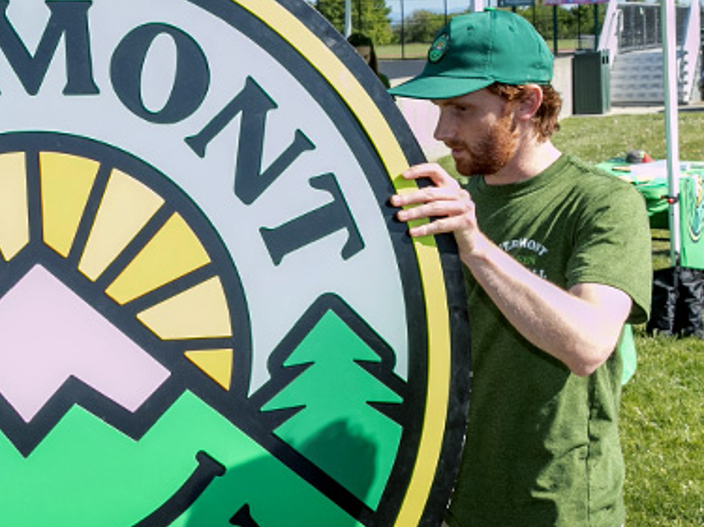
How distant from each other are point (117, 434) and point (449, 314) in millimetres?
464

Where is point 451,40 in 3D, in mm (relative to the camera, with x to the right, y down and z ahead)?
(173, -393, 2168)

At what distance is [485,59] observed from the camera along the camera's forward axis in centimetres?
213

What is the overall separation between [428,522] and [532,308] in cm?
37

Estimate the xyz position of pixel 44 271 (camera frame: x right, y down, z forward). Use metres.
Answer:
(-0.39, 0.01, 1.52)

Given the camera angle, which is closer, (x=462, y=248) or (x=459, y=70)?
(x=462, y=248)

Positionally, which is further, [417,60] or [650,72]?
[417,60]

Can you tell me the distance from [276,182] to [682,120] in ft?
62.2

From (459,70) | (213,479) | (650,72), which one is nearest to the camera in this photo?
(213,479)

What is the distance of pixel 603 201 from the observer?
7.10ft

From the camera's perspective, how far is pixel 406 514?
163cm

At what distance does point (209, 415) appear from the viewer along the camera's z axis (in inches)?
61.6

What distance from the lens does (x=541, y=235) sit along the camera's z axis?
2226mm

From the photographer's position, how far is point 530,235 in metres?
2.24

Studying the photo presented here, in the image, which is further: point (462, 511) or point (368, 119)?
point (462, 511)

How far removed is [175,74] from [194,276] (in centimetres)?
26

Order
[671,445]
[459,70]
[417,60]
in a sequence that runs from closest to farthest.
[459,70] < [671,445] < [417,60]

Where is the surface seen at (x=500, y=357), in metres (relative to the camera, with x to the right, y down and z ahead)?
(0.26, 0.17, 2.22)

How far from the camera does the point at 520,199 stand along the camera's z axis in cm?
230

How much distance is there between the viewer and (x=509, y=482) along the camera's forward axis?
2.20 metres

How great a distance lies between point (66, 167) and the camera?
1.51 m

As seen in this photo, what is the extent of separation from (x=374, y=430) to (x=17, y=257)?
0.51m

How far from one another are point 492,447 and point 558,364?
0.19 m
